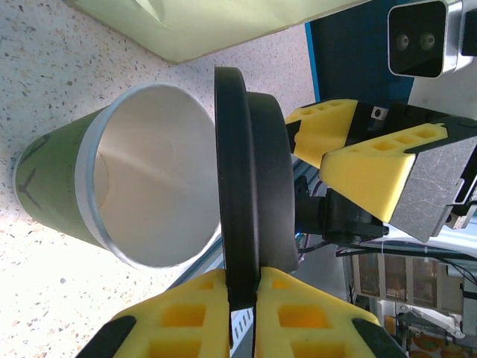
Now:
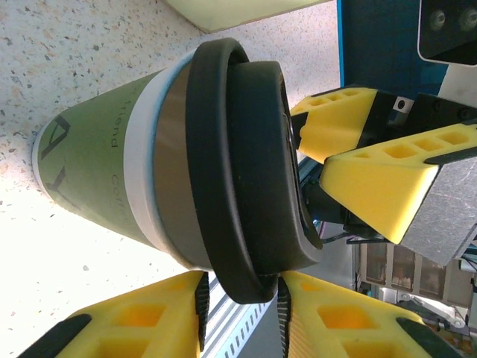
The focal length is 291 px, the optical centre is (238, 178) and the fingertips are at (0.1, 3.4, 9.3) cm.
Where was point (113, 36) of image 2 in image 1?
[85, 73]
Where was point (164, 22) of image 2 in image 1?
[133, 58]
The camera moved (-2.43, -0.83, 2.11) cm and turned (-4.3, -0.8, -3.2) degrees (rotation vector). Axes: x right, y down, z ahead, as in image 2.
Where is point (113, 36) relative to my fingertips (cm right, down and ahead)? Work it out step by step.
In image 1: (85, 73)
Lens distortion: small
Without the rotation = (85, 73) rotated by (4.3, 0.8, 3.2) degrees = (92, 40)
Shift in x = 92 - 113 = -21 px
Pixels from centre = 92 - 238 = -146 px
Depth = (focal length × move right - pixels from centre × move ahead) / shift = (291 × (-2.43) - (-146) × 2.11) / (-21) = (-707.13 - (-308.06)) / (-21) = -399.07 / (-21) = 19.0 cm
Right of the camera = (x - centre x) × depth / focal length = (113 - 238) × 19.0 / 291 = -8.2 cm
Down from the camera = (y - centre y) × depth / focal length = (36 - 178) × 19.0 / 291 = -9.3 cm
Offset = (right, down, depth) - fingertips = (-8.2, -9.3, 19.0) - (0.1, 3.4, 9.3) = (-8.3, -12.7, 9.7) cm
Between the fingers? no
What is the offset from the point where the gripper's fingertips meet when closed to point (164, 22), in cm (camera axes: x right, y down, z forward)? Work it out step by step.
In image 1: (133, 58)
Lens distortion: small
Without the rotation = (133, 58) rotated by (4.3, 0.8, 3.2) degrees = (142, 26)
Shift in x = 142 - 164 = -22 px
Pixels from centre = 142 - 238 = -96 px
Depth = (focal length × move right - pixels from centre × move ahead) / shift = (291 × (-2.43) - (-96) × 2.11) / (-22) = (-707.13 - (-202.56)) / (-22) = -504.57 / (-22) = 22.9 cm
Right of the camera = (x - centre x) × depth / focal length = (164 - 238) × 22.9 / 291 = -5.8 cm
Down from the camera = (y - centre y) × depth / focal length = (22 - 178) × 22.9 / 291 = -12.3 cm
Offset = (right, down, depth) - fingertips = (-5.8, -12.3, 22.9) - (0.1, 3.4, 9.3) = (-5.9, -15.7, 13.6) cm
Between the fingers? no
